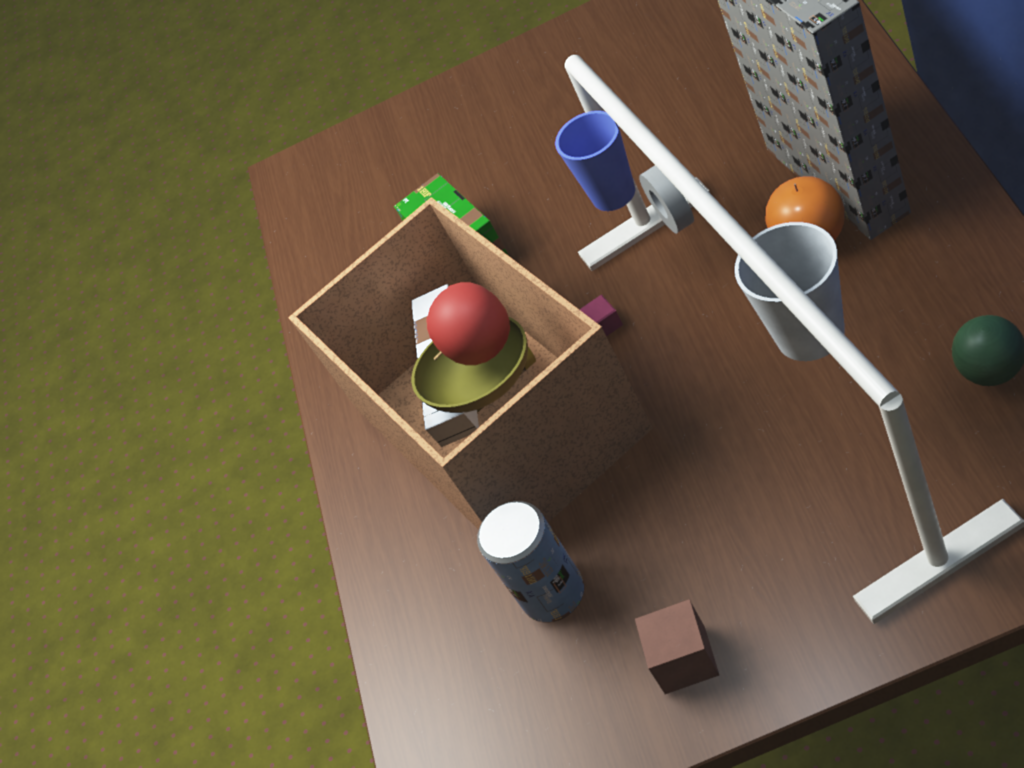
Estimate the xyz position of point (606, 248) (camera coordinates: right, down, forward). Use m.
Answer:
(0.106, -0.153, 1.734)

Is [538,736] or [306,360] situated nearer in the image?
[538,736]

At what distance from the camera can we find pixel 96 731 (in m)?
2.41

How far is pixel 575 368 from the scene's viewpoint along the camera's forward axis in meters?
1.46

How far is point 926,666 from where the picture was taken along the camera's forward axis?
1316 mm

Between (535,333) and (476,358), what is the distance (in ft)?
0.59

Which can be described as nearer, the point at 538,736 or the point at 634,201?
the point at 538,736

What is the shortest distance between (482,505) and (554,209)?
477 millimetres

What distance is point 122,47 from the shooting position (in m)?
3.59

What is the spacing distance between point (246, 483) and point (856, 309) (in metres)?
1.33

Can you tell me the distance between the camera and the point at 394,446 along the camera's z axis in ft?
5.53

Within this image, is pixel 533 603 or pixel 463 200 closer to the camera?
pixel 533 603

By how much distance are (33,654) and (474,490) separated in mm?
1374

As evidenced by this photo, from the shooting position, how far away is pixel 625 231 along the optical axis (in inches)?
68.46

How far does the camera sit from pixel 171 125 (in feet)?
10.92

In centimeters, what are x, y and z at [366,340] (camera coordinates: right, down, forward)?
(-16.0, -4.8, 168.8)

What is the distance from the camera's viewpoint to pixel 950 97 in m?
2.15
